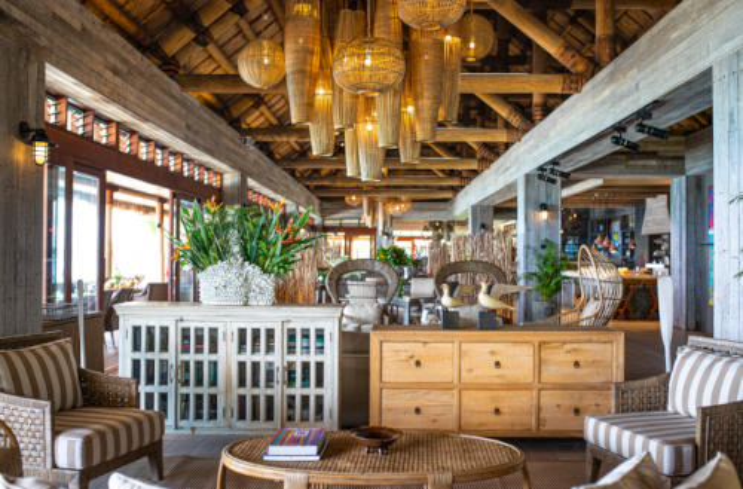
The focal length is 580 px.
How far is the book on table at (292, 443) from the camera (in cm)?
245.1
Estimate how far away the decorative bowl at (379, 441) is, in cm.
248.6
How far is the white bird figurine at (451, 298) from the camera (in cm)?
441.8
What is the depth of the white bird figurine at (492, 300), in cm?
431.2
